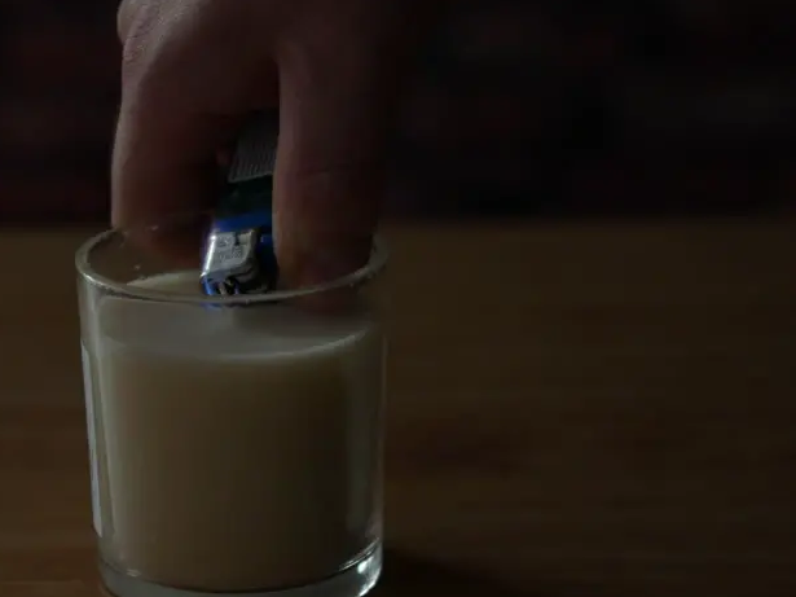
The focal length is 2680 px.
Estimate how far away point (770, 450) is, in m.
0.75
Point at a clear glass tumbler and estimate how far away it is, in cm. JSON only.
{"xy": [229, 431], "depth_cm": 64.0}
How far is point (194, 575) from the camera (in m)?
0.65
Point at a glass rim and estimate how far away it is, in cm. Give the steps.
Pixel: (218, 301)
Opposite edges: (75, 271), (383, 271)
Apparent size = 383 - 75 = 308 px
Real size ≈ 7.5 cm
Distance from the camera = focal length · real size / apparent size = 2680 · 7.5 / 308 = 65.3 cm
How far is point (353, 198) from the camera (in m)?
0.65
